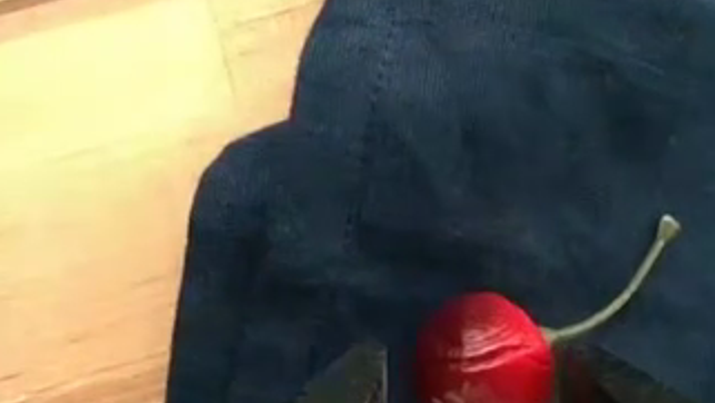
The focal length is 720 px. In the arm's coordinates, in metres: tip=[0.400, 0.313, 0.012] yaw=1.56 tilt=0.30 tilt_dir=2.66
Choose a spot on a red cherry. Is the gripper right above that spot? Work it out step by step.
Red cherry: at (484, 364)
Going straight down, the gripper lands at: (487, 379)
Error right in the image ≈ -0.001 m
Error up in the image ≈ 0.003 m
Image right, in the arm's axes = (cos(yaw), sin(yaw)) = (cos(1.56), sin(1.56)) = (0.011, 1.000)
Image up, in the arm's axes = (-sin(yaw), cos(yaw)) = (-1.000, 0.011)
Move = error right × image right + error up × image up = -0.001 × (0.011, 1.000) + 0.003 × (-1.000, 0.011) = (-0.003, -0.001) m
Target = tip + move = (0.400, 0.313) + (-0.003, -0.001) = (0.397, 0.312) m
Distance to move = √((-0.003)² + (-0.001)²) = 0.003 m
Lined up (within 0.02 m)? 0.003 < 0.02, so yes
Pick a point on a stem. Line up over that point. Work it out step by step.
Stem: at (640, 279)
Going straight down, the gripper lands at: (487, 379)
Error right in the image ≈ 0.028 m
Error up in the image ≈ 0.014 m
Image right, in the arm's axes = (cos(yaw), sin(yaw)) = (cos(1.56), sin(1.56)) = (0.011, 1.000)
Image up, in the arm's axes = (-sin(yaw), cos(yaw)) = (-1.000, 0.011)
Move = error right × image right + error up × image up = 0.028 × (0.011, 1.000) + 0.014 × (-1.000, 0.011) = (-0.014, 0.028) m
Target = tip + move = (0.400, 0.313) + (-0.014, 0.028) = (0.386, 0.341) m
Distance to move = √((-0.014)² + 0.028²) = 0.031 m
Already lined up (within 0.02 m)? 0.031 ≥ 0.02, so no
